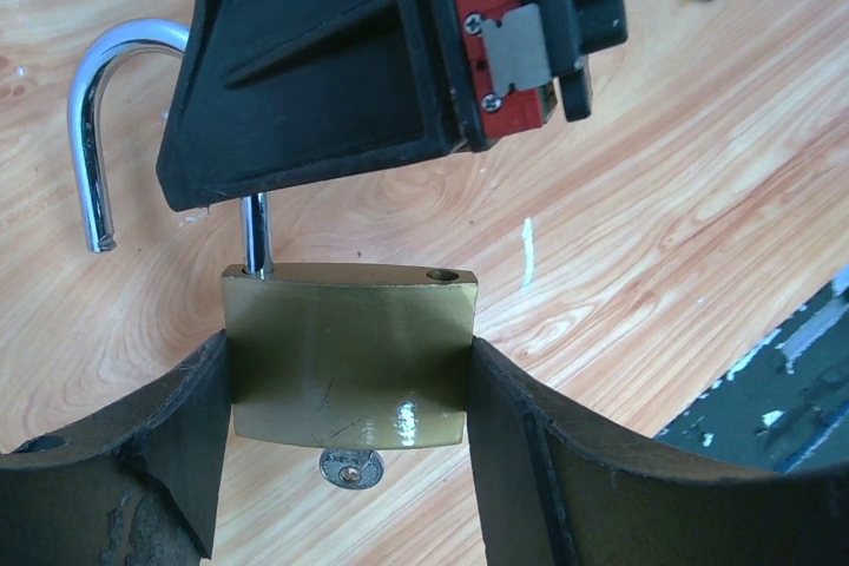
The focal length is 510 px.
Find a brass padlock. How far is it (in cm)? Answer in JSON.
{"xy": [350, 333], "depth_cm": 13.3}
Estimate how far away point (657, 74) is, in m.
0.249
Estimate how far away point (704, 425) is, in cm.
25.3
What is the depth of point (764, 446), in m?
0.261
